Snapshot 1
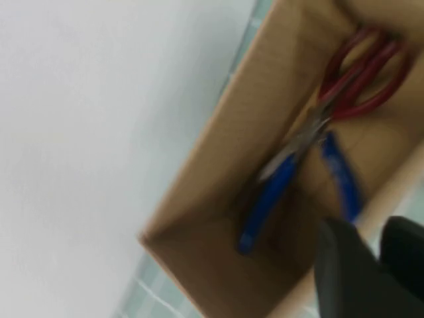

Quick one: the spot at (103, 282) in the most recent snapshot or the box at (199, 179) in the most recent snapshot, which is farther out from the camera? the spot at (103, 282) in the most recent snapshot
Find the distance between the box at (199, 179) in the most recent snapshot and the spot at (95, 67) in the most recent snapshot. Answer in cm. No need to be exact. 10 cm
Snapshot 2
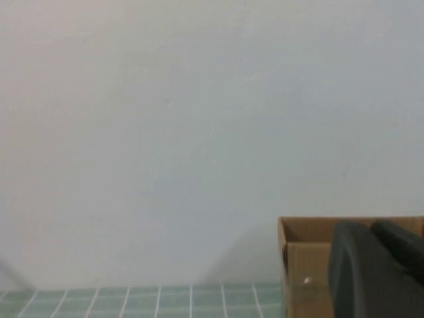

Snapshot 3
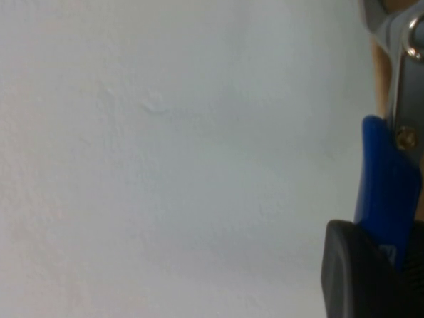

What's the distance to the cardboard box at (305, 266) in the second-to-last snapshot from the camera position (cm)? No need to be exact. 45 cm
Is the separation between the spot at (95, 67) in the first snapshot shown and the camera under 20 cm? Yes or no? no
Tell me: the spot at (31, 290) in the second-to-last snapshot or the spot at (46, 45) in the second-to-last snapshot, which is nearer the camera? the spot at (46, 45) in the second-to-last snapshot
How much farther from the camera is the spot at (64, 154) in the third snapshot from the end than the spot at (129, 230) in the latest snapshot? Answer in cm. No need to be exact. 6 cm
